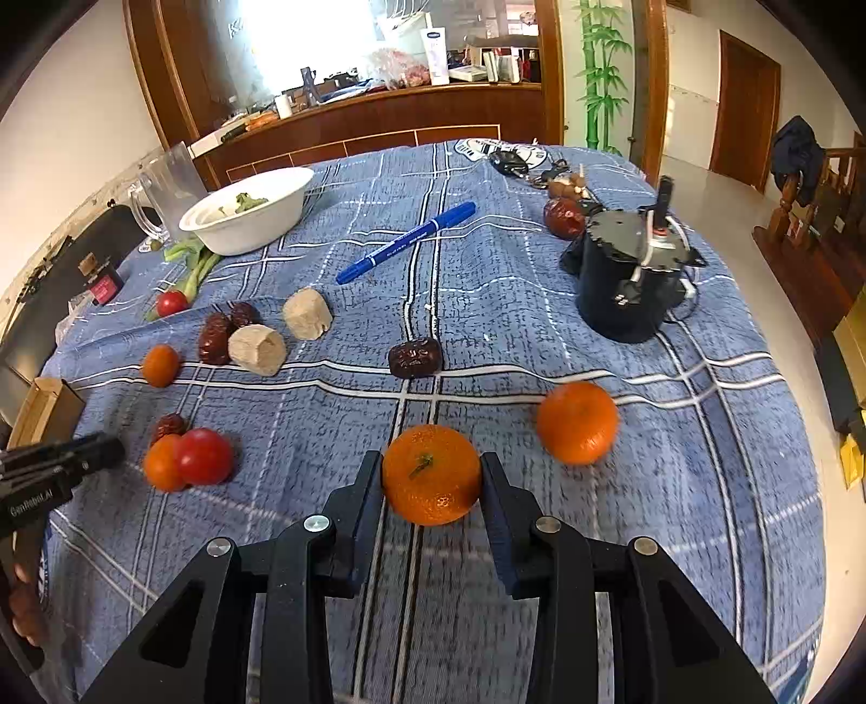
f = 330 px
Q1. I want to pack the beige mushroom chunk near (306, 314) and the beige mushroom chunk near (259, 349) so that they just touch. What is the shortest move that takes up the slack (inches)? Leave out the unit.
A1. 0.4

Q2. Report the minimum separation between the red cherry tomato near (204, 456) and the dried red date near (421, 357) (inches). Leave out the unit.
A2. 3.6

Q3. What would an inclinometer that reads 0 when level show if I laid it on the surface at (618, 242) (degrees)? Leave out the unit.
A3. 7

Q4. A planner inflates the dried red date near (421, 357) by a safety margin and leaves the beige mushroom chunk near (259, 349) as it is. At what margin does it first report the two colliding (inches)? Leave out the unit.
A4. 2.7

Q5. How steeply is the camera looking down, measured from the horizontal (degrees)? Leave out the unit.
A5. 50

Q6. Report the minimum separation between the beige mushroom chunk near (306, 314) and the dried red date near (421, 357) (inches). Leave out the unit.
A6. 2.2

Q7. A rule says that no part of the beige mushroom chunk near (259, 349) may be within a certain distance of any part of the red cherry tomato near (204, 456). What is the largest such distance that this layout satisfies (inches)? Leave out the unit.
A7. 1.8

